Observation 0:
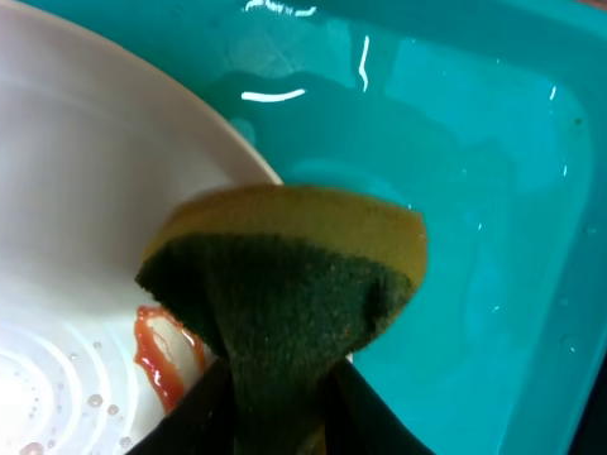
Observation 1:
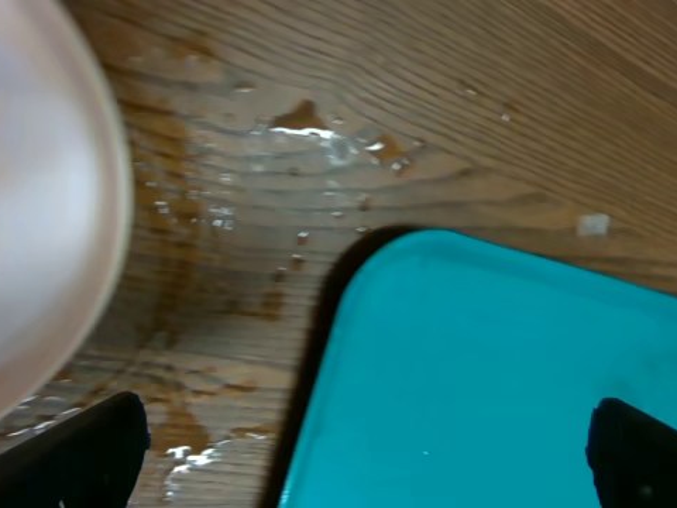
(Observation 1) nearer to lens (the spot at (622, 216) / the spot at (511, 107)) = spot at (511, 107)
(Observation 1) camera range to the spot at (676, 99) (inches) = 11.0
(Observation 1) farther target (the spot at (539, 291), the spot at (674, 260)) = spot at (674, 260)
